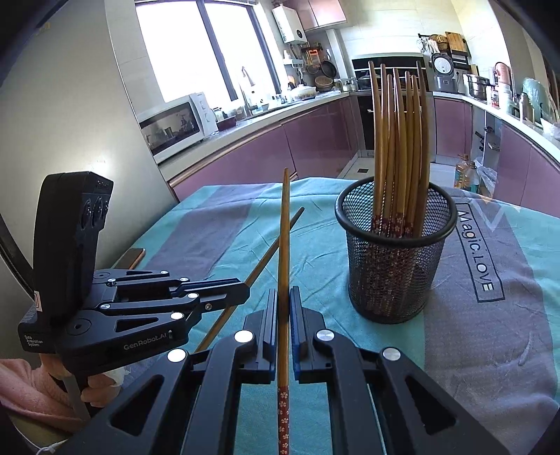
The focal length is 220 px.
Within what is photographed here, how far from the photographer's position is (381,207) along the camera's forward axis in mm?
157

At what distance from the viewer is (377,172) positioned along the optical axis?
6.03 inches

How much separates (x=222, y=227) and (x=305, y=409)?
299mm

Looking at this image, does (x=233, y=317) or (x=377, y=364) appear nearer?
(x=377, y=364)

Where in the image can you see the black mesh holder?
(395, 259)

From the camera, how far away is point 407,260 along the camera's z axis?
11.4 centimetres

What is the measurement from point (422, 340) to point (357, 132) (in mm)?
2462

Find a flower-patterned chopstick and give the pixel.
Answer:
[283,265]

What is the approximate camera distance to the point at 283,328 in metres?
0.11

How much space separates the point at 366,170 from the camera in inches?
77.00

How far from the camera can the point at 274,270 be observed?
0.25 meters

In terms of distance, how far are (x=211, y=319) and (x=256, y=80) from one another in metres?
2.27

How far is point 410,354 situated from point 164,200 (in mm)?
654

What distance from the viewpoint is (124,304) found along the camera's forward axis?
0.10m

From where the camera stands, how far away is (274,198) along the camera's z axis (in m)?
0.37

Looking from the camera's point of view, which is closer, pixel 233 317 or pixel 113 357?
pixel 113 357

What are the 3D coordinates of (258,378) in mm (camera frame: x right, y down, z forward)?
(-8, 49, 67)

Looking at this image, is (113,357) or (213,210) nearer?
(113,357)

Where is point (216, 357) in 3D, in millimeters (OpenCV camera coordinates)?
(-23, 40, 66)
